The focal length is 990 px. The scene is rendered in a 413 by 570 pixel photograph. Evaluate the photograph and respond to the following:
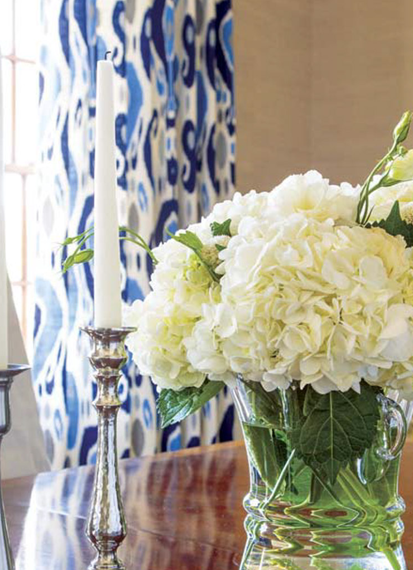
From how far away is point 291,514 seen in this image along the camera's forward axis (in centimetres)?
83

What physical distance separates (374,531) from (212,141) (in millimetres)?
2977

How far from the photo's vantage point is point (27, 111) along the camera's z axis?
142 inches

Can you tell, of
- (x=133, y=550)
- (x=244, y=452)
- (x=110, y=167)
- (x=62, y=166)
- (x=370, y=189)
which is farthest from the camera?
(x=62, y=166)

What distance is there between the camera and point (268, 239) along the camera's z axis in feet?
2.57

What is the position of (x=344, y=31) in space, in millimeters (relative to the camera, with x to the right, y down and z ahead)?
(615, -1133, 4412)

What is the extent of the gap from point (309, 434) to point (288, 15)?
3806mm

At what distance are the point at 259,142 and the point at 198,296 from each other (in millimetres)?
3406

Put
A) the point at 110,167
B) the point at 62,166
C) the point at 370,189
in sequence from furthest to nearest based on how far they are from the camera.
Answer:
1. the point at 62,166
2. the point at 370,189
3. the point at 110,167

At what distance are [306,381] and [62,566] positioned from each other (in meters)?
0.36

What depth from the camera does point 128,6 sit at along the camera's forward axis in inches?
135

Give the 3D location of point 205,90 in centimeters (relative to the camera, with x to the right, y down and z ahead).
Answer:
(-1, -73, 369)

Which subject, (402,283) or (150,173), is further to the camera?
(150,173)

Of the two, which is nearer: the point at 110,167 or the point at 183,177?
the point at 110,167

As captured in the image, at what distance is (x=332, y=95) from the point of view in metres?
4.44

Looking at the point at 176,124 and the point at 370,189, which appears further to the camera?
the point at 176,124

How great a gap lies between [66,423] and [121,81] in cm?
118

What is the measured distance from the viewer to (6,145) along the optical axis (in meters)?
3.52

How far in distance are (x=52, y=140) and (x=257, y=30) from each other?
1.33m

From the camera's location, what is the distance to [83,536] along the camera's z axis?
1072 millimetres

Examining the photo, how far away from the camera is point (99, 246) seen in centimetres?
68

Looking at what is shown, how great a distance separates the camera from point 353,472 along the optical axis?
2.74 feet

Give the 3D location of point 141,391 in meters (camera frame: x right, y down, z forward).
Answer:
(-0.22, 0.37, 3.40)
